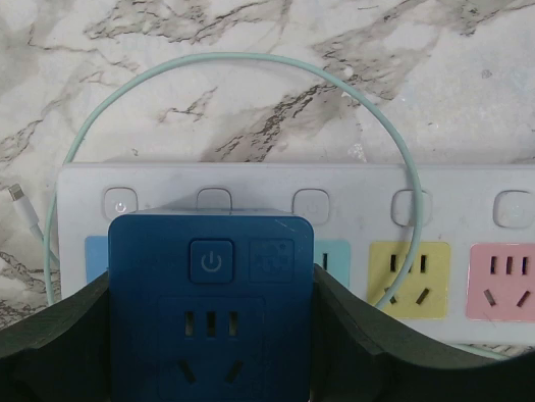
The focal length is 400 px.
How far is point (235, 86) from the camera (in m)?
0.20
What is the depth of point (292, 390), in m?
0.12
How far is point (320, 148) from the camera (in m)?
0.20
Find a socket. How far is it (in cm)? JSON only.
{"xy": [511, 273], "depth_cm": 16.8}
